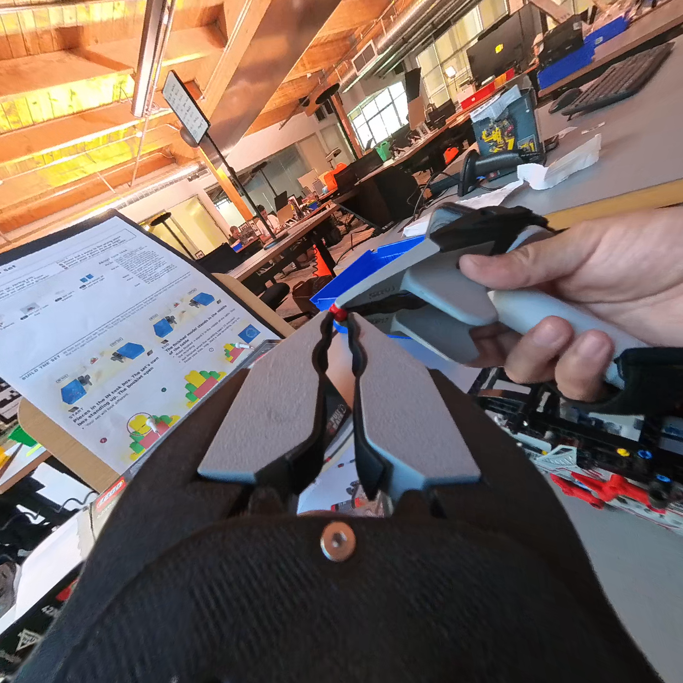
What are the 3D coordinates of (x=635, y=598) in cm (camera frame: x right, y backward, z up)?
(17.2, -16.7, -15.0)

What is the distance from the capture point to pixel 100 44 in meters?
3.341

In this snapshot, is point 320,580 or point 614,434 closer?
point 320,580

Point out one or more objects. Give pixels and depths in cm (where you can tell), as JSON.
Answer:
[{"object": "red pin", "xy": [338, 314]}, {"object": "printed instruction sheet", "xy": [129, 332], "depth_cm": 42.6}, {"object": "blue bin", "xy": [364, 271]}, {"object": "Lego box", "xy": [111, 495]}]

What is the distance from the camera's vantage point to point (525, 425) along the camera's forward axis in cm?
20.3

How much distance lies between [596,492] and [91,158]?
7051 mm

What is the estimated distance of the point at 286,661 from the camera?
3.8 cm

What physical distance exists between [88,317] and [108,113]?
576.1 centimetres

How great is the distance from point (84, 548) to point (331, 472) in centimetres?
22.6

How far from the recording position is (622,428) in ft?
0.563

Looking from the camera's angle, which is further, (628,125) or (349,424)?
(628,125)

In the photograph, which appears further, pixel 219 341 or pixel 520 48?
pixel 520 48

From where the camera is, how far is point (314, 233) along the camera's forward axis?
2.161m

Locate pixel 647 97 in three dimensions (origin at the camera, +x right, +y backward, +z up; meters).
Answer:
(0.683, -0.640, 0.545)

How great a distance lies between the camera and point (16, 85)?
9.765 ft

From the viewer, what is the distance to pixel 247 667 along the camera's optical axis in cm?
3.8

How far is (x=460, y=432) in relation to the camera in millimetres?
74

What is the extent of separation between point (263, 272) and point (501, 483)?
2002mm
